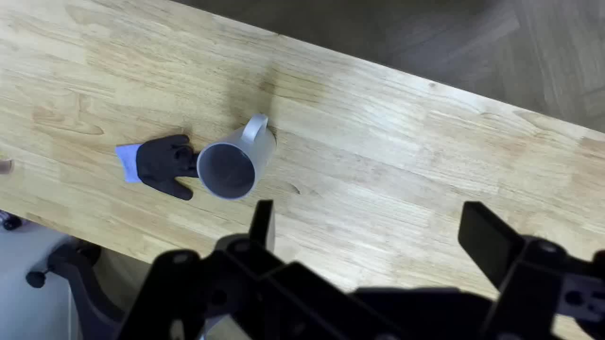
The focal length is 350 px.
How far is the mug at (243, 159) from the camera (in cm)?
54.5
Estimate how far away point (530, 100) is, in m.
1.094
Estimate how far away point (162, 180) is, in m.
0.626
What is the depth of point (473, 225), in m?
0.149
